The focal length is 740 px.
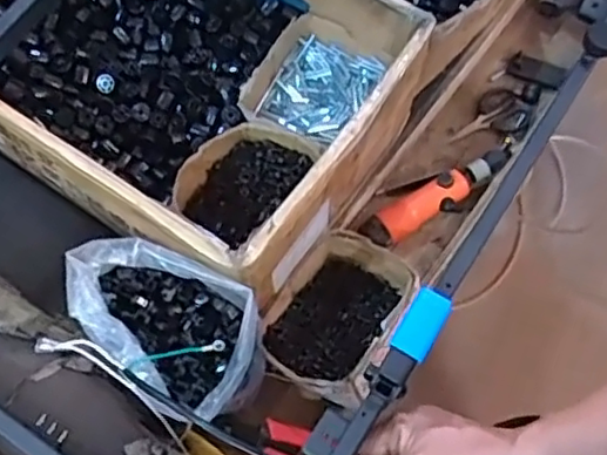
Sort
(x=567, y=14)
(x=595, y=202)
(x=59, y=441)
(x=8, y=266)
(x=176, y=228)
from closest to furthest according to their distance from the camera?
(x=59, y=441)
(x=176, y=228)
(x=567, y=14)
(x=8, y=266)
(x=595, y=202)

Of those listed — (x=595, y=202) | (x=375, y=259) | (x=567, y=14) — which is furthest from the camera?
(x=595, y=202)

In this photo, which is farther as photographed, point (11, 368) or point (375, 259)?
point (375, 259)

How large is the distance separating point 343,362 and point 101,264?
27.2 cm

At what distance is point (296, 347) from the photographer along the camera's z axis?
79.2 centimetres

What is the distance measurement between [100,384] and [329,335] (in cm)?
25.7

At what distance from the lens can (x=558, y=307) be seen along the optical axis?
1.55 m

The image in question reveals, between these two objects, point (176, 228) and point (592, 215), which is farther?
point (592, 215)

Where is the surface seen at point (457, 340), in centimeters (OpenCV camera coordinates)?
(32.6, 24.1, 157.6)

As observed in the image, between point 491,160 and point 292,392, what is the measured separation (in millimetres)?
366

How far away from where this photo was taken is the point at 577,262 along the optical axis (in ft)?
4.95

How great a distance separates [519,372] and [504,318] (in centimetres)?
13.1

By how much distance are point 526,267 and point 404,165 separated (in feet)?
2.26

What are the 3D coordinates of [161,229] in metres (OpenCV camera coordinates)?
(-0.131, 0.002, 0.679)

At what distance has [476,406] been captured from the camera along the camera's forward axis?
1606 mm

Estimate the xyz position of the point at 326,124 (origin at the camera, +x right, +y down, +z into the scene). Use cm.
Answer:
(2.7, -11.9, 85.6)

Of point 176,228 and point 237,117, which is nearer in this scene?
point 176,228

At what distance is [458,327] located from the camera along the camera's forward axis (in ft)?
5.14

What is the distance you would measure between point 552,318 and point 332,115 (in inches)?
36.09

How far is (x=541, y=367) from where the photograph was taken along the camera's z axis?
5.233ft

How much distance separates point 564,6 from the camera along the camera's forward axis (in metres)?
1.02

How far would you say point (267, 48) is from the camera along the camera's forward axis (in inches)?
34.07

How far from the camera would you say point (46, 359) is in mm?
627
